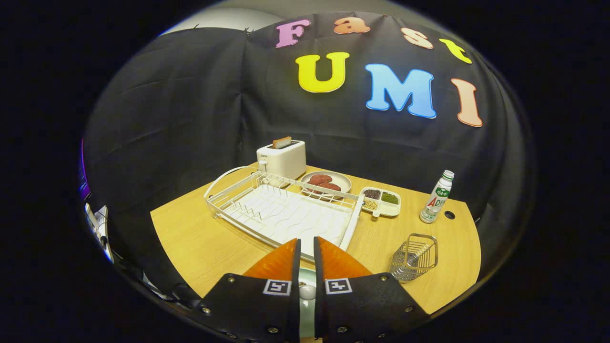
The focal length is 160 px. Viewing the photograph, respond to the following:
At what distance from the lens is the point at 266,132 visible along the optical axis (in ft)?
3.009

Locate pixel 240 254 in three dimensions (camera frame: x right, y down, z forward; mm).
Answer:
(-163, 209, 302)

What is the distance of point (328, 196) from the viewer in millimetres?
522

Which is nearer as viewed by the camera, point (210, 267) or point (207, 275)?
point (207, 275)

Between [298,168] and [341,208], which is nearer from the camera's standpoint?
[341,208]

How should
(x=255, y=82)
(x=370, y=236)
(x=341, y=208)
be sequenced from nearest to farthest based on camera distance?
(x=370, y=236)
(x=341, y=208)
(x=255, y=82)

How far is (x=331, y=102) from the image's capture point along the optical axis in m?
0.703

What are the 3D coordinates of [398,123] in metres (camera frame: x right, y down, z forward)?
(0.416, -0.292, 0.608)

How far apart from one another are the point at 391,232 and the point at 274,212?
355 mm

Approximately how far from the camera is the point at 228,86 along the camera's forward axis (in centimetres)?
72.8

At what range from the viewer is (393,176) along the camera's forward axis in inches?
28.27

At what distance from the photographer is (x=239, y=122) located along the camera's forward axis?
3.061 feet

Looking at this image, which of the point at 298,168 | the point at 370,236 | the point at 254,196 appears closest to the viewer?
the point at 370,236

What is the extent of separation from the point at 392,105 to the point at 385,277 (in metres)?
0.769

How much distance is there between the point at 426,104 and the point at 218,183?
1.081 m

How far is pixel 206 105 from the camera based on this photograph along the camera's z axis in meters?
0.666

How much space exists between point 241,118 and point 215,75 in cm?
42.3

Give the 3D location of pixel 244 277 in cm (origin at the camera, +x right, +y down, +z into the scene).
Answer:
(-3.7, 6.5, 6.5)

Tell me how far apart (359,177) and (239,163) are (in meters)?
0.819

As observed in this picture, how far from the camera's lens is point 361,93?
0.618 meters

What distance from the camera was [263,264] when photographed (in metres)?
0.088

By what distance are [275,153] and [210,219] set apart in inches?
13.57
